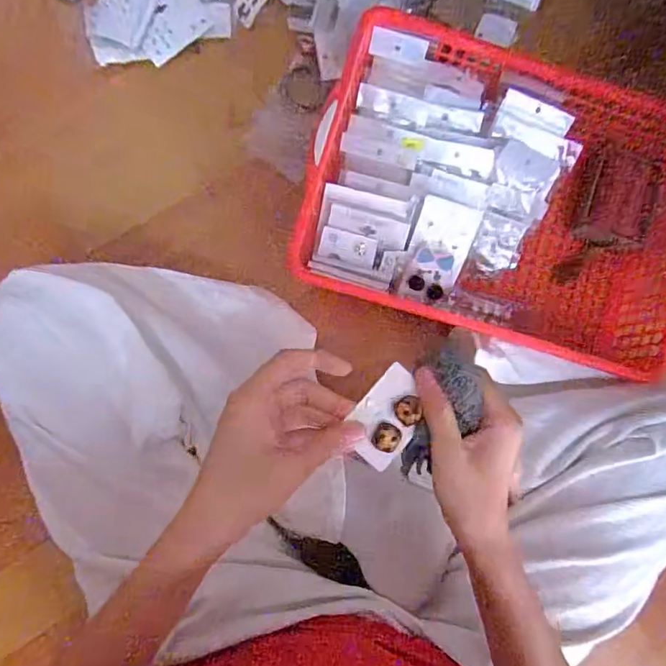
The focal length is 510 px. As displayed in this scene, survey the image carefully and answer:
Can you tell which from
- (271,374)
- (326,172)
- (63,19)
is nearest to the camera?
(271,374)

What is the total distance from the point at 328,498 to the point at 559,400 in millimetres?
242

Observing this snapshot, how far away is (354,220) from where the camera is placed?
1.777ft

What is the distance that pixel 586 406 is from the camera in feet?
1.544

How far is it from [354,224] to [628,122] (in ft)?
1.046

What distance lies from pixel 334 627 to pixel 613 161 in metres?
0.569

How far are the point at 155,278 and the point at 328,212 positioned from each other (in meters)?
0.184

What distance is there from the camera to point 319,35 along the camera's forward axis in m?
0.610

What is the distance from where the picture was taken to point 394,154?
53.9 cm

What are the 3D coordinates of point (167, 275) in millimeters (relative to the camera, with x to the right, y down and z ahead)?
(-159, -53, 500)

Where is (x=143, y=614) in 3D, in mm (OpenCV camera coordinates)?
(-102, 152, 264)

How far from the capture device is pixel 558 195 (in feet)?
1.939

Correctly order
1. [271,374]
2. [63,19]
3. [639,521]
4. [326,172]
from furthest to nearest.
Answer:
[63,19] → [326,172] → [639,521] → [271,374]

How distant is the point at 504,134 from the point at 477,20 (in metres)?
0.184

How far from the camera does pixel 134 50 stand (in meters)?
0.610

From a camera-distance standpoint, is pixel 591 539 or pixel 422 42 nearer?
pixel 591 539

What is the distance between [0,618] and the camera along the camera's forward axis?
1.861 feet

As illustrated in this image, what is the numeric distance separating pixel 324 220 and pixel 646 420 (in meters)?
0.372

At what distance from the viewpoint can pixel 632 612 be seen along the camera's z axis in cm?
44.9

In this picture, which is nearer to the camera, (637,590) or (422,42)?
(637,590)

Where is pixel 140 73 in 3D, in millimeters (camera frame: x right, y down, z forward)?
(-218, -293, 614)

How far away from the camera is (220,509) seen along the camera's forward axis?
298mm

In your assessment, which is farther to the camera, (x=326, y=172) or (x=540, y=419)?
(x=326, y=172)
